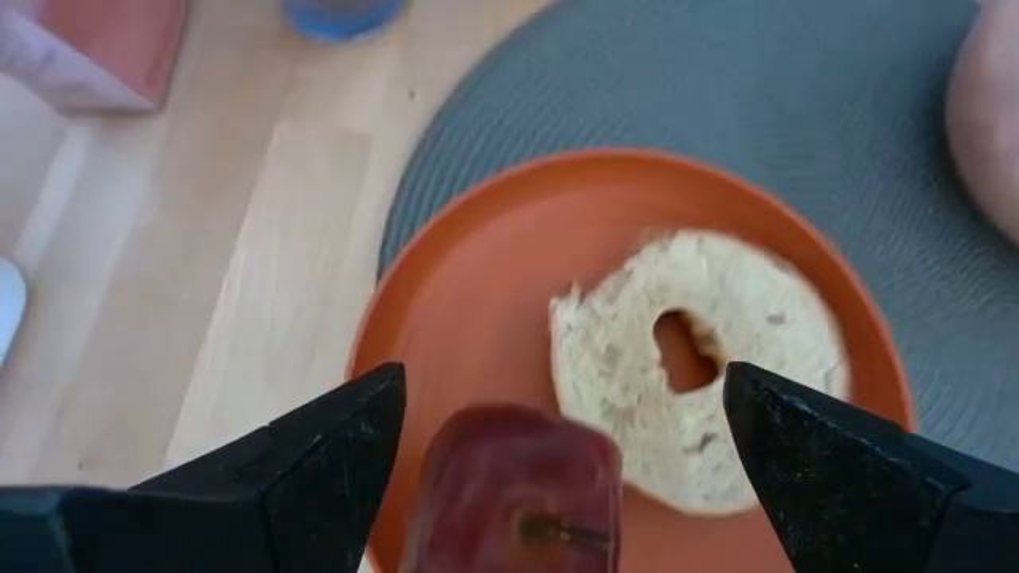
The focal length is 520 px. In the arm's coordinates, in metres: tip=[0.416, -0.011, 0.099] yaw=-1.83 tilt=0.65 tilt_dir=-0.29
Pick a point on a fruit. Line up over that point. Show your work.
Fruit: pixel (513, 486)
Spot straight below the gripper: (534, 414)
Offset right in the image ≈ -0.009 m
Offset up in the image ≈ -0.023 m
Image right, in the arm's axes = (cos(yaw), sin(yaw)) = (cos(-1.83), sin(-1.83)) = (-0.256, -0.967)
Image up, in the arm's axes = (-sin(yaw), cos(yaw)) = (0.967, -0.256)
Move = offset right * image right + offset up * image up = -0.009 * (-0.256, -0.967) + (-0.023) * (0.967, -0.256) = (-0.020, 0.015) m
New position = tip + move = (0.416, -0.011) + (-0.020, 0.015) = (0.396, 0.004) m
Distance to move = sqrt((-0.020)^2 + 0.015^2) = 0.025 m
Lined up already (within 0.02 m)? 0.025 >= 0.02, so no
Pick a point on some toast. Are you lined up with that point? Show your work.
Toast: pixel (701, 358)
Spot straight below the gripper: (534, 414)
Offset right in the image ≈ 0.064 m
Offset up in the image ≈ 0.020 m
Image right, in the arm's axes = (cos(yaw), sin(yaw)) = (cos(-1.83), sin(-1.83)) = (-0.256, -0.967)
Image up, in the arm's axes = (-sin(yaw), cos(yaw)) = (0.967, -0.256)
Move = offset right * image right + offset up * image up = 0.064 * (-0.256, -0.967) + 0.020 * (0.967, -0.256) = (0.003, -0.067) m
New position = tip + move = (0.416, -0.011) + (0.003, -0.067) = (0.419, -0.078) m
Distance to move = sqrt(0.003^2 + (-0.067)^2) = 0.067 m
Lined up (within 0.02 m)? 0.067 >= 0.02, so no
